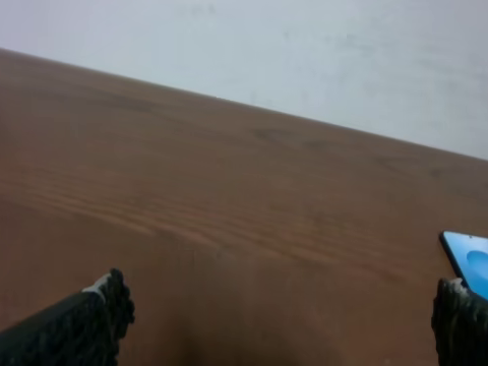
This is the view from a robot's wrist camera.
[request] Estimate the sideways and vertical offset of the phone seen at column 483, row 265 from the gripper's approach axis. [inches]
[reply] 8.5 inches right and 6.4 inches down.
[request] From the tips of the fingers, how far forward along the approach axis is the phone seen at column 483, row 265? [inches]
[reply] ~8.2 inches.
